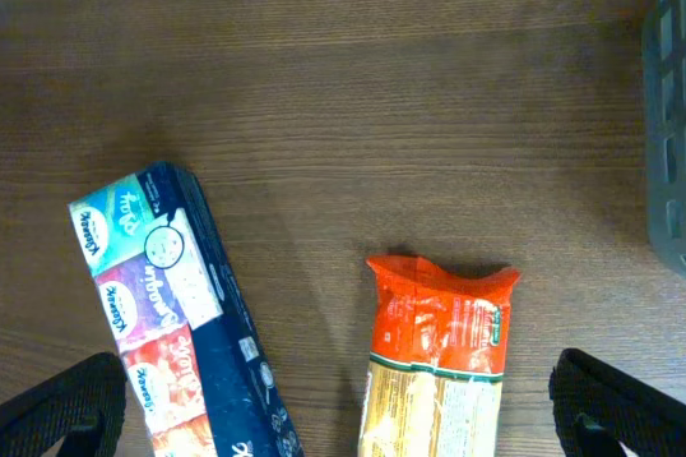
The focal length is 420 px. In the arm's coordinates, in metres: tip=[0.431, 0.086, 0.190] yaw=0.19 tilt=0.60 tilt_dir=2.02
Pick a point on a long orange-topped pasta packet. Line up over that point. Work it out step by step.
Long orange-topped pasta packet: at (444, 312)
Spot straight below the gripper: (395, 315)
Error right in the image ≈ 0.030 m
Error up in the image ≈ 0.002 m
Image right, in the arm's axes = (cos(yaw), sin(yaw)) = (cos(0.19), sin(0.19)) = (0.982, 0.189)
Image up, in the arm's axes = (-sin(yaw), cos(yaw)) = (-0.189, 0.982)
Move = error right × image right + error up × image up = 0.030 × (0.982, 0.189) + 0.002 × (-0.189, 0.982) = (0.029, 0.008) m
Target = tip + move = (0.431, 0.086) + (0.029, 0.008) = (0.460, 0.094) m
Length of the move = √(0.029² + 0.008²) = 0.030 m
Lined up before the move (within 0.02 m)? 0.030 ≥ 0.02, so no
